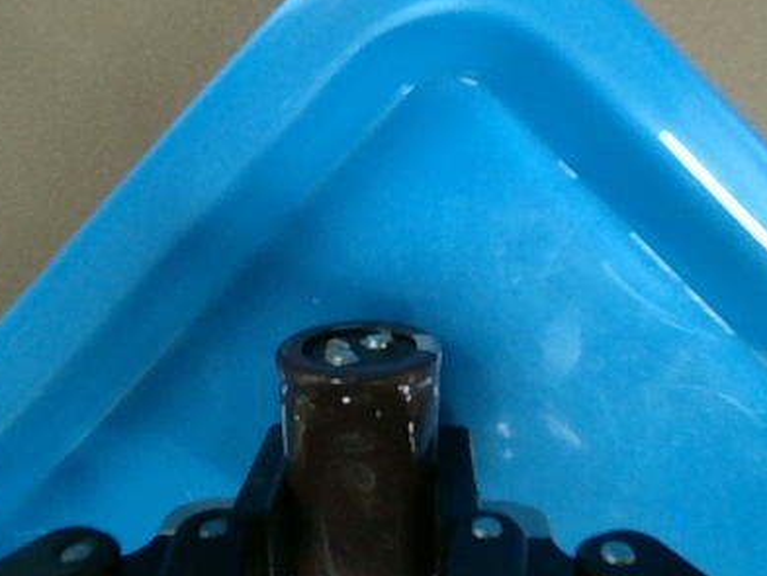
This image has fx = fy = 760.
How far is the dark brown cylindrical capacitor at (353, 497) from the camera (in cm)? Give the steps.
True size ≈ 2.3 cm
Edge pixels: (296, 497), (429, 497)
Apparent size = 429 - 296 = 133 px
Depth = focal length · true size / apparent size = 760 · 2.3 / 133 = 13.1 cm
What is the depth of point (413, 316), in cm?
15.5
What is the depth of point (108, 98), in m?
0.150
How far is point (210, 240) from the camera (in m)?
0.131
